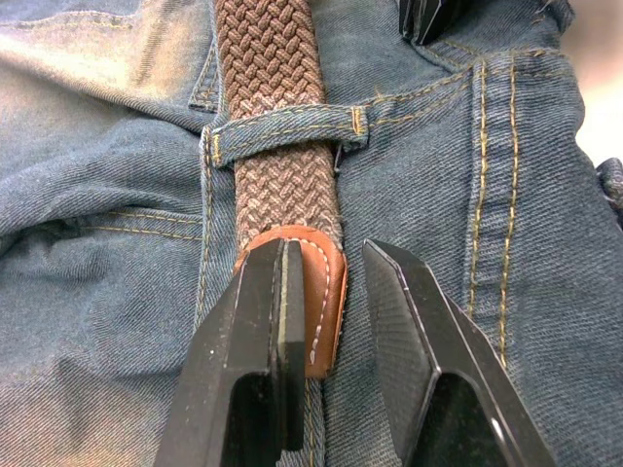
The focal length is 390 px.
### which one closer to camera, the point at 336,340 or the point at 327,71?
the point at 336,340

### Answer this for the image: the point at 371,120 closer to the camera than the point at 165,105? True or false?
true

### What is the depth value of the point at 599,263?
9.1 cm

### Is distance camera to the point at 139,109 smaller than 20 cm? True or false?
true

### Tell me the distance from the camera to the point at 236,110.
12.6 cm

